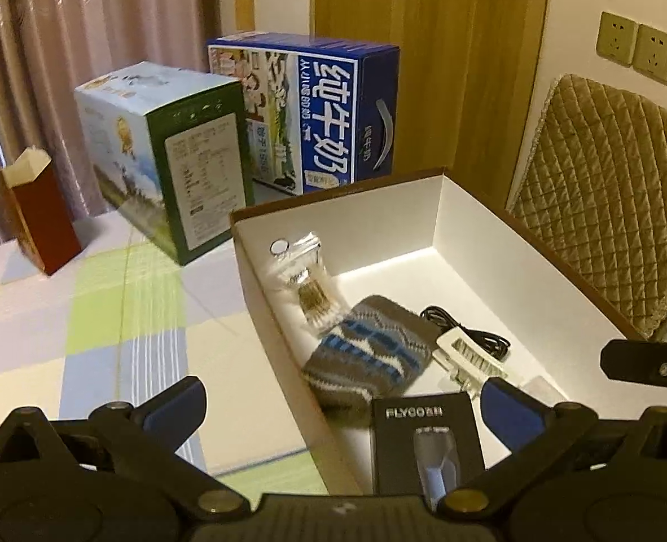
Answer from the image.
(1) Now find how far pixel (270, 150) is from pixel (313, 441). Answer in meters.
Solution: 0.436 m
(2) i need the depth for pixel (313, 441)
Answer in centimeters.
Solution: 28.4 cm
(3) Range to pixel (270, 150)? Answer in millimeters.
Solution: 595 mm
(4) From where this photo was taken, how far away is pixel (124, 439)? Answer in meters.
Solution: 0.077 m
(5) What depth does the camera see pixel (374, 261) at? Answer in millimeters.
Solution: 499 mm
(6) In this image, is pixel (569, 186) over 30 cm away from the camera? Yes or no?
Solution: yes
